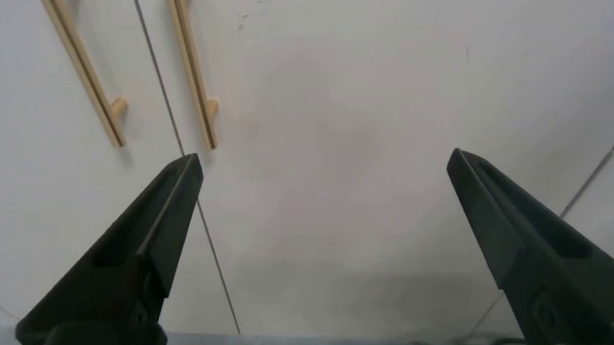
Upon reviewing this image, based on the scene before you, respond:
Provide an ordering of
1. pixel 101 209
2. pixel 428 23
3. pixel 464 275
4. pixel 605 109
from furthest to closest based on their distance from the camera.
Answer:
pixel 464 275, pixel 101 209, pixel 605 109, pixel 428 23

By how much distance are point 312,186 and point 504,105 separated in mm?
171

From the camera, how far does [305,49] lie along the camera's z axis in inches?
8.86

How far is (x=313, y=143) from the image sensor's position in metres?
0.28

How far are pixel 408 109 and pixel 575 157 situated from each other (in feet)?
0.54

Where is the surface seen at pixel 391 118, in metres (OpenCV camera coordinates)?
(0.066, -0.043, 0.263)

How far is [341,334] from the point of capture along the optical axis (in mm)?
585

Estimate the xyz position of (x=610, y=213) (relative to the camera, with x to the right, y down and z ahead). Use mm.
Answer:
(314, 42, 343)

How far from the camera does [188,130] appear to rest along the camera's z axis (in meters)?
0.27

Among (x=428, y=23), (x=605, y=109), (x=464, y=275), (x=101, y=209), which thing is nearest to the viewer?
(x=428, y=23)

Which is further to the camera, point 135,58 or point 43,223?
point 43,223

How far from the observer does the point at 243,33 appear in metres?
0.22

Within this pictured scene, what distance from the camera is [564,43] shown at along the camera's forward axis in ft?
0.73

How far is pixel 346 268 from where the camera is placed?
0.42 meters

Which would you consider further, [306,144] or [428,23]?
[306,144]

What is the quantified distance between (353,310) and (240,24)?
0.44 metres

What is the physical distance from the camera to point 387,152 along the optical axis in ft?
0.94

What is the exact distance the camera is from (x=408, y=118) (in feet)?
0.86

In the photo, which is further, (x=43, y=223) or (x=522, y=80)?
(x=43, y=223)

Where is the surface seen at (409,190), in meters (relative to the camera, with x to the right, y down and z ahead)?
(0.097, 0.017, 0.319)

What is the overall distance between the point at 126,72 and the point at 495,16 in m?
0.25

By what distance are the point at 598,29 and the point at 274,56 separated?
21.2cm

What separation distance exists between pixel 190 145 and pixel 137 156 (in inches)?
2.13
